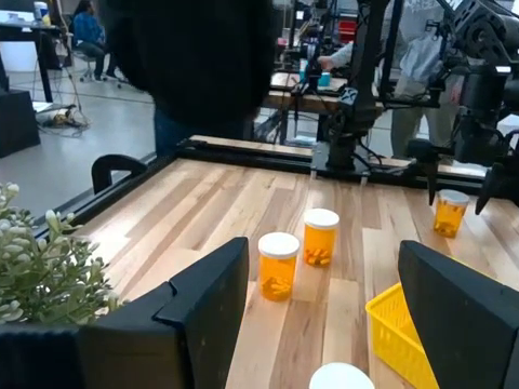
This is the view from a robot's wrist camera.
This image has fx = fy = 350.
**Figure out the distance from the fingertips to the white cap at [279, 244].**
approximately 27.6 cm

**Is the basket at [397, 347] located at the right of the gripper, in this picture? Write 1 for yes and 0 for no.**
1

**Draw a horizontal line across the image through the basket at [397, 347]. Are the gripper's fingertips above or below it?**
above

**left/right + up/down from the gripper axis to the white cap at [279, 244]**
3.1 cm to the left / 12.3 cm down

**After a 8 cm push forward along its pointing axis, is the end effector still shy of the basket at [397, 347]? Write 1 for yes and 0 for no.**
1

